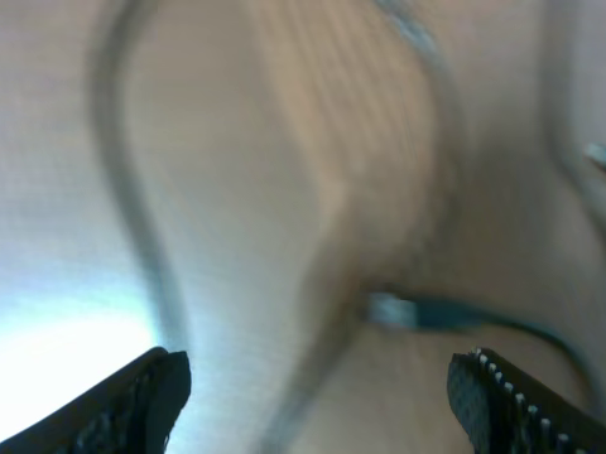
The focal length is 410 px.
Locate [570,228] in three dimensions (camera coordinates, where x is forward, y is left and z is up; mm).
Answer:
(203, -137, -1)

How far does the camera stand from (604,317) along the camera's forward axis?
0.650 feet

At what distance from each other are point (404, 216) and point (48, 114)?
168 mm

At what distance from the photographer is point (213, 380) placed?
17.7cm

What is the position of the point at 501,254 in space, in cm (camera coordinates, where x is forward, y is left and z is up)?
(19.7, -9.8, -1.3)

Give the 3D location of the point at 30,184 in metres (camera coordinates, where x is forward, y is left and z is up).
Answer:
(0.181, 0.117, 0.018)

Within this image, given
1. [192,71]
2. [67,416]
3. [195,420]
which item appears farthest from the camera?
[192,71]

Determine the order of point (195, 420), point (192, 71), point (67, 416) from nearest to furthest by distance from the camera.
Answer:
point (67, 416) < point (195, 420) < point (192, 71)

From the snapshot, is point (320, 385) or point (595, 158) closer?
point (320, 385)

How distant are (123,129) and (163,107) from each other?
2.0 centimetres

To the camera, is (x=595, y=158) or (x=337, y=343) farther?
(x=595, y=158)

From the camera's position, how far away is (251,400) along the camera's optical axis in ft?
0.58

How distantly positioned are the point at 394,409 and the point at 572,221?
131 millimetres

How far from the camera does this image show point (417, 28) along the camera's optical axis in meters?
0.21

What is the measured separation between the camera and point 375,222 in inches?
7.63

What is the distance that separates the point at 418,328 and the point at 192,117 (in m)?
0.14

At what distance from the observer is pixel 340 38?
206 millimetres

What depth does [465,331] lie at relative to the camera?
190mm

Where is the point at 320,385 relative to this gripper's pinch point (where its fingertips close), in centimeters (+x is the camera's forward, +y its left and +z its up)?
(8.6, -0.4, -3.6)

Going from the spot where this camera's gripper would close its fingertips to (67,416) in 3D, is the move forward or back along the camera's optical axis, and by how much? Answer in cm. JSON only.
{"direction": "back", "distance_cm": 3.0}

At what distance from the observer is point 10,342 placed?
172mm

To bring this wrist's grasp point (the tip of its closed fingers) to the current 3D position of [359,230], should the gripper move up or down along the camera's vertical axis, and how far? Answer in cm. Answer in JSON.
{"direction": "up", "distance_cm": 3.2}

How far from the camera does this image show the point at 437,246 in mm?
195

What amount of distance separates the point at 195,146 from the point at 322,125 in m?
0.06

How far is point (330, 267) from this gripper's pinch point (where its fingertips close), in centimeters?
9.5

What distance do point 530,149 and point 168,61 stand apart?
0.610ft

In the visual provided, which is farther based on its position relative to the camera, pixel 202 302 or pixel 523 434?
pixel 202 302
